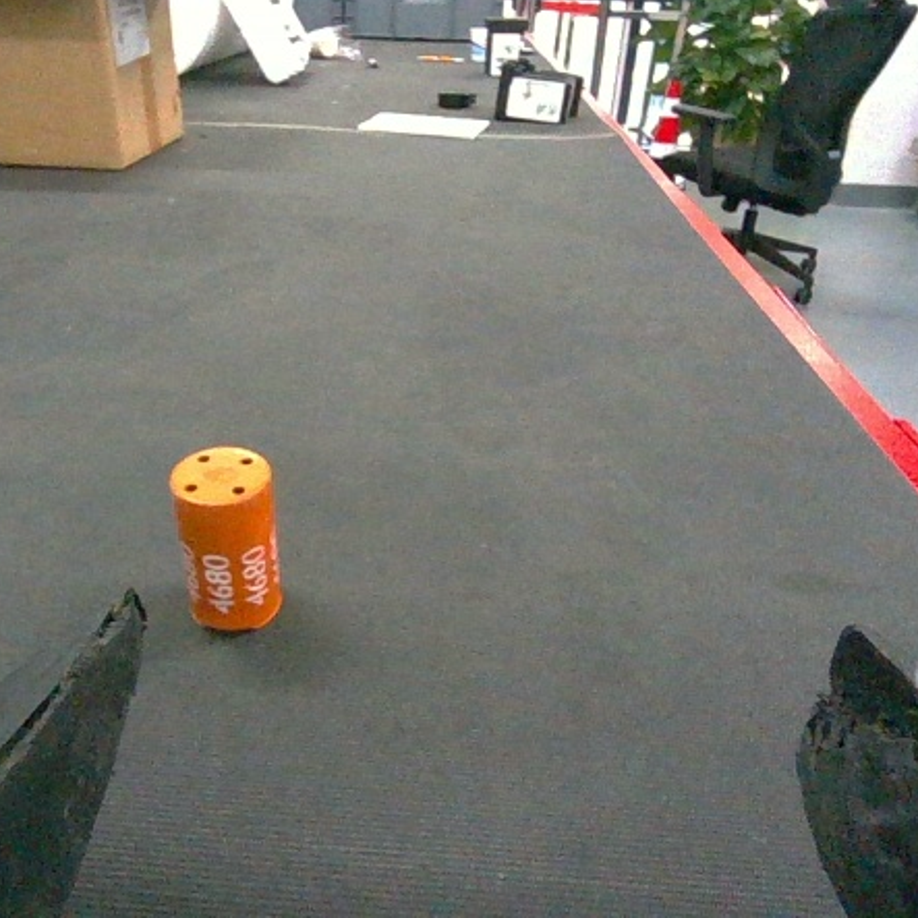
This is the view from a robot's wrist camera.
est. length of the orange cap: 87 millimetres.
width (the orange cap): 42 millimetres.
the orange cap observed depth: 365 millimetres.
